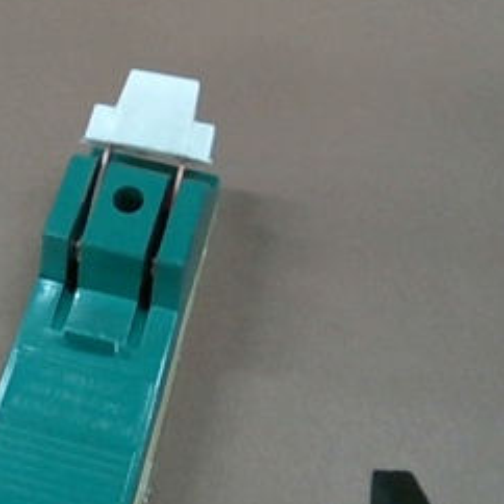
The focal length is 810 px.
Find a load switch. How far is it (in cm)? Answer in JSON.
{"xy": [105, 369], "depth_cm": 22.2}
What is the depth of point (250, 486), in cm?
23.7
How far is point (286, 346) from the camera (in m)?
0.259
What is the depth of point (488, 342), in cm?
26.2
